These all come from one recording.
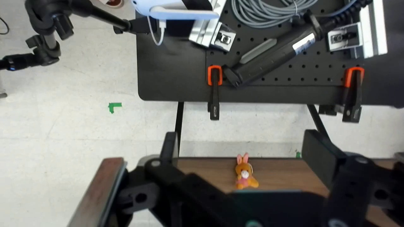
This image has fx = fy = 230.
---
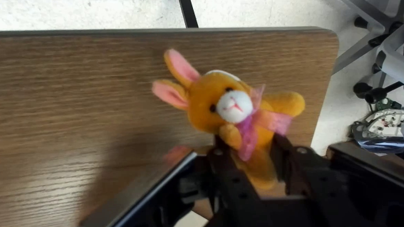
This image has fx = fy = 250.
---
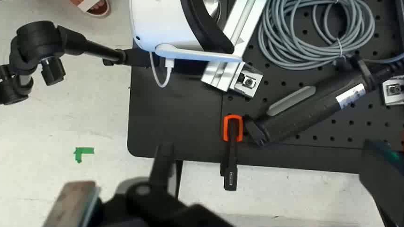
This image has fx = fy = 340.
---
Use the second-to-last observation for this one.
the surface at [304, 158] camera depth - 5 inches
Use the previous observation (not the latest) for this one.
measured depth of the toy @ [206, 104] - 6 inches
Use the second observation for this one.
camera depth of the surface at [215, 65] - 7 inches
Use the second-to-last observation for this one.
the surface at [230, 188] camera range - 4 inches
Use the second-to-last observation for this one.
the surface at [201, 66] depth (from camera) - 7 inches
